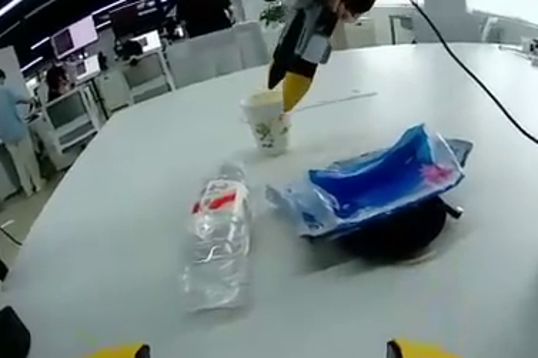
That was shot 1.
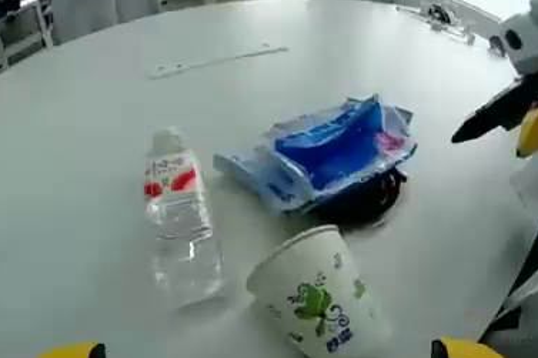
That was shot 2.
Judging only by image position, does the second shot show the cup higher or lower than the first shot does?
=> Lower.
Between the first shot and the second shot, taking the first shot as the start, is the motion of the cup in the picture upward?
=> No.
